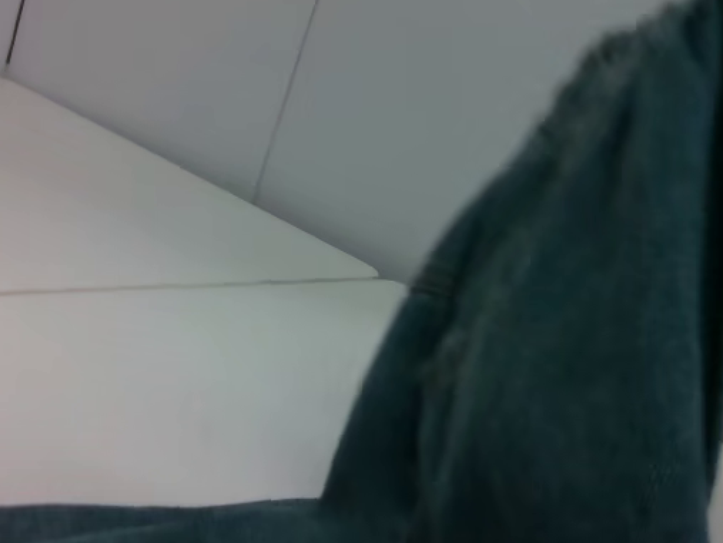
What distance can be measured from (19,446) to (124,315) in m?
0.160

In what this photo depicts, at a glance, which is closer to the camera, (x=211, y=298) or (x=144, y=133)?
(x=211, y=298)

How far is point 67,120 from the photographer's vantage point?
951mm

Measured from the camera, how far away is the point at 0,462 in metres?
0.303

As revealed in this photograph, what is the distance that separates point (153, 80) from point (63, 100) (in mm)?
139

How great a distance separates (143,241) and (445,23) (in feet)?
1.086

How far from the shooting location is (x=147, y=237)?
0.630m

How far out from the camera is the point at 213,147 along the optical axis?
0.900m

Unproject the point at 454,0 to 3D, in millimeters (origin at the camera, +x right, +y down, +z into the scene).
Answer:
(79, -232, 753)

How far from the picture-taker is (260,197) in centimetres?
87.2

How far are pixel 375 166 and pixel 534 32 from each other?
0.596 ft

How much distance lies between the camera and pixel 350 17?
0.807 metres

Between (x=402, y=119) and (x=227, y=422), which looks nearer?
(x=227, y=422)

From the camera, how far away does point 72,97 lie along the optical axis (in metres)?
1.002

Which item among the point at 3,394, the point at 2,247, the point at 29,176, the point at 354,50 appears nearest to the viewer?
the point at 3,394

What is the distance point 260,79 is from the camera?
0.865 meters

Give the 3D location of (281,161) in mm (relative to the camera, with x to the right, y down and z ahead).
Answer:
(-79, -108, 857)
